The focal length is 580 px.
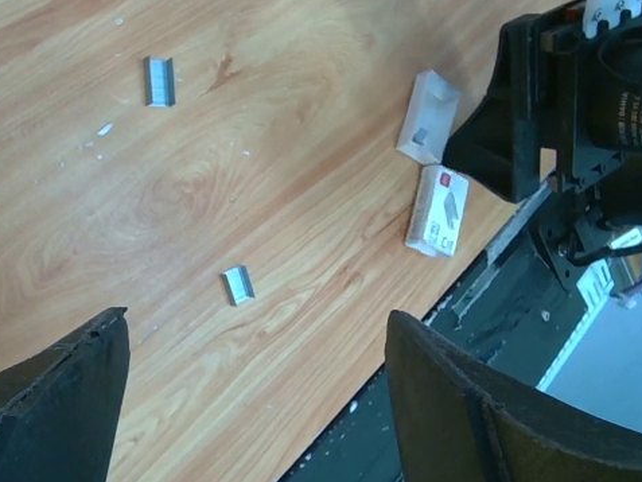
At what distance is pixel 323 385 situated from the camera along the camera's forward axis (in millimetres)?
349

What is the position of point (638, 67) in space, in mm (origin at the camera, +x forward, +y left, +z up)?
(295, -151, 83)

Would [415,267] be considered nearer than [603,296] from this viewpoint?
Yes

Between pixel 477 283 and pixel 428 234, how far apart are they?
78 mm

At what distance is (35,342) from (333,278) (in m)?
0.17

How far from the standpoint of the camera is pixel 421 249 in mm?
394

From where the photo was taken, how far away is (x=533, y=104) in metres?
0.32

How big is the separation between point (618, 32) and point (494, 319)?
21.2 cm

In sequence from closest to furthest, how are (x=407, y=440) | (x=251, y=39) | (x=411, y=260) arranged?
(x=407, y=440), (x=251, y=39), (x=411, y=260)

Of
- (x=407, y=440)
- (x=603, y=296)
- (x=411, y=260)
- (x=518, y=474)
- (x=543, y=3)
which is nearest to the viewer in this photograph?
(x=518, y=474)

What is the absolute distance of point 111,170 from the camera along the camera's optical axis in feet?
0.90

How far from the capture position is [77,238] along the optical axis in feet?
0.86

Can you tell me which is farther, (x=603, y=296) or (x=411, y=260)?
(x=603, y=296)

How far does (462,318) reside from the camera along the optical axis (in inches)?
16.63

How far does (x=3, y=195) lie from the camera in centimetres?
24.4

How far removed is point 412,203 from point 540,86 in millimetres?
112

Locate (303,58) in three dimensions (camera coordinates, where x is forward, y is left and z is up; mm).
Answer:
(344, 11, 107)

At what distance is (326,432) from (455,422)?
26.7 centimetres

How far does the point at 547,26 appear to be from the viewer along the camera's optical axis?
30.3 cm

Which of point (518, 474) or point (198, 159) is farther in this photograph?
point (198, 159)

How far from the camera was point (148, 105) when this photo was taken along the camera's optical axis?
28.6 cm

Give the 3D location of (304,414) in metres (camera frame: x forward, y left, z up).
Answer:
(0.341, 0.010, -0.102)

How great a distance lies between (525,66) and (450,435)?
250 millimetres
